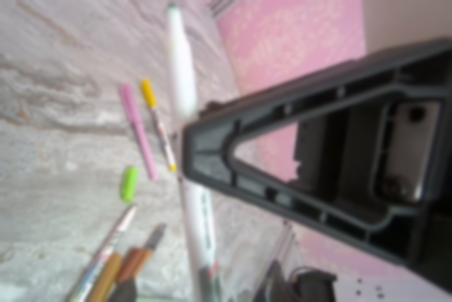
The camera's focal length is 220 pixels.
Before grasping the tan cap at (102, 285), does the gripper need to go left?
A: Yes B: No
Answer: A: Yes
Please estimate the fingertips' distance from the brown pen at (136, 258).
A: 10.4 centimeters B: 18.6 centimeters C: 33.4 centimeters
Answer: B: 18.6 centimeters
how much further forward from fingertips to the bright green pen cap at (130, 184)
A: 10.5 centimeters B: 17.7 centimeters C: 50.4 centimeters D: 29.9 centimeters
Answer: B: 17.7 centimeters
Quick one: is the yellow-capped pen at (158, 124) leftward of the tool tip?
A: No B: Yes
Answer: B: Yes
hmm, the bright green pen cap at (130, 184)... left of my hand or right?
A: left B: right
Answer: A: left
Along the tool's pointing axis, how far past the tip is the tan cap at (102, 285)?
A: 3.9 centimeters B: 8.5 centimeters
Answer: B: 8.5 centimeters
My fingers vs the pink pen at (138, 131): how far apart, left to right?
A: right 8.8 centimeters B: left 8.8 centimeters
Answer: B: left 8.8 centimeters
